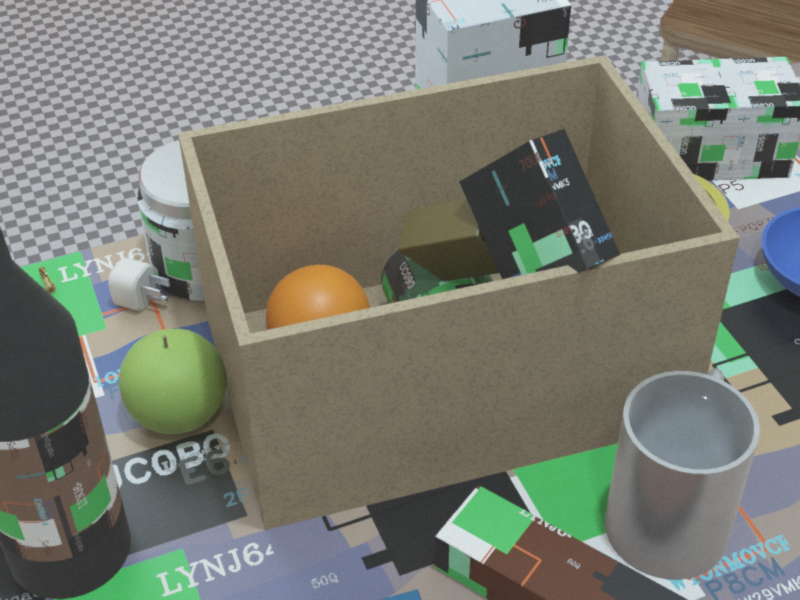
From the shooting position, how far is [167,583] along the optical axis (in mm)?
791

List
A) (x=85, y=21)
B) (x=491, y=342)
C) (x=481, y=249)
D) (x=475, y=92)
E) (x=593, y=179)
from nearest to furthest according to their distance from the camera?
(x=491, y=342) < (x=481, y=249) < (x=475, y=92) < (x=593, y=179) < (x=85, y=21)

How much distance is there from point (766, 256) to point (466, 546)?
0.35 m

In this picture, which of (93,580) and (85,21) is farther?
(85,21)

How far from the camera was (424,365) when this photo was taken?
755 millimetres

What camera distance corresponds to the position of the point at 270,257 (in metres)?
0.92

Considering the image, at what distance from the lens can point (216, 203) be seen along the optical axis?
87.7cm

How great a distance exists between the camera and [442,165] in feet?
2.99

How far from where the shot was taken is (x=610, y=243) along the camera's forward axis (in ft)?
2.45

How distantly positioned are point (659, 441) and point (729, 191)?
31.9 cm

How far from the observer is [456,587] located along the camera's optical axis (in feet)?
2.58

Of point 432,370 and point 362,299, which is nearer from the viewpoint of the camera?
point 432,370

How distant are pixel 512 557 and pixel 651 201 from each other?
257mm

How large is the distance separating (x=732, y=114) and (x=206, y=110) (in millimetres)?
1843

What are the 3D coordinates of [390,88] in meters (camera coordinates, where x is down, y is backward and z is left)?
(-0.454, -2.767, 0.020)

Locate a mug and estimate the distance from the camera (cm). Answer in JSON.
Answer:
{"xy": [672, 500], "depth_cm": 73.7}

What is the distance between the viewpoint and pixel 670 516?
0.75 m

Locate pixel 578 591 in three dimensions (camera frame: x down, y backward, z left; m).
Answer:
(0.168, -0.744, -0.103)
